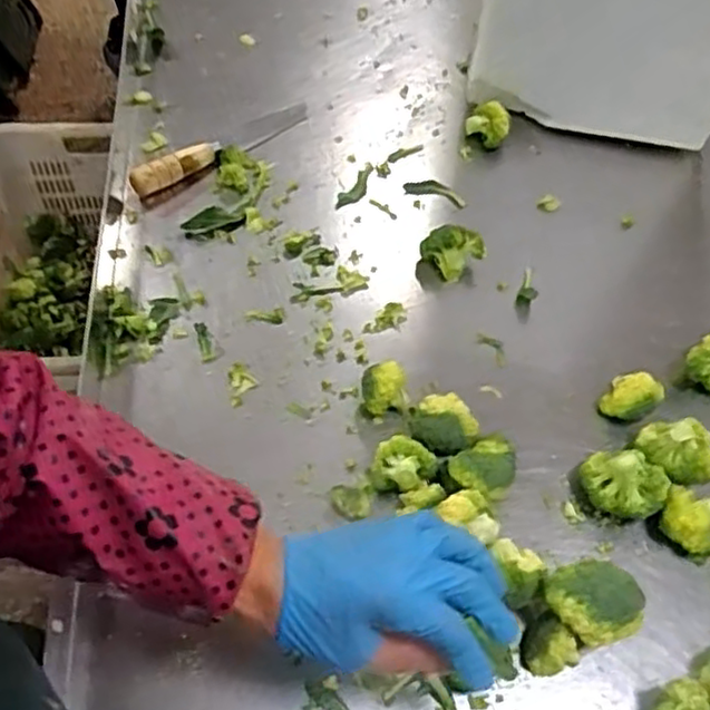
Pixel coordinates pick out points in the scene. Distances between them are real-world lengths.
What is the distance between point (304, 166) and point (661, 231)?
35.9cm

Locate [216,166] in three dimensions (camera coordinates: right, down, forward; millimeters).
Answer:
(-133, -181, 754)

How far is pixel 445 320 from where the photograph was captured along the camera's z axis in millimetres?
689

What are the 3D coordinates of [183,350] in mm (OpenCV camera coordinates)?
(-143, -4, 650)

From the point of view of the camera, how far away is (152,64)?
2.759 ft

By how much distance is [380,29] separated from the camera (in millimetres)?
897

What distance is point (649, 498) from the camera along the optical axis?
56.4 centimetres

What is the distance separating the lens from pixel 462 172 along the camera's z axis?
79.4cm

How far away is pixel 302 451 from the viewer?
602 millimetres

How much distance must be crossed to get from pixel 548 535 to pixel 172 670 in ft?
0.936

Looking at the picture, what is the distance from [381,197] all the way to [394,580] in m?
0.442

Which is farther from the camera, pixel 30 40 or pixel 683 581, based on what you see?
pixel 30 40

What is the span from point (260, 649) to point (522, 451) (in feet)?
0.823

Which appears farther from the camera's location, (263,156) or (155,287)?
(263,156)

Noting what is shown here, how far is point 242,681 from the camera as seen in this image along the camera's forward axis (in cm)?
51.0

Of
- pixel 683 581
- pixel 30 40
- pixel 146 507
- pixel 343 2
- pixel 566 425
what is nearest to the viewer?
pixel 146 507

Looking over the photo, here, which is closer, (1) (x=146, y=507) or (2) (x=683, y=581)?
(1) (x=146, y=507)

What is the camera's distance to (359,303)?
68.4cm

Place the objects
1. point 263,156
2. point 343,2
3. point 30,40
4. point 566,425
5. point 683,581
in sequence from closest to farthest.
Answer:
point 683,581
point 566,425
point 263,156
point 343,2
point 30,40

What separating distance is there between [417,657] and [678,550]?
265 mm

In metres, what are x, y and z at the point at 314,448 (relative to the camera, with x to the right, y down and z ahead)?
(-0.031, 0.073, 0.605)

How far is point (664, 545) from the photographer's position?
585mm

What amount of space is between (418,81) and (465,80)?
0.051 m
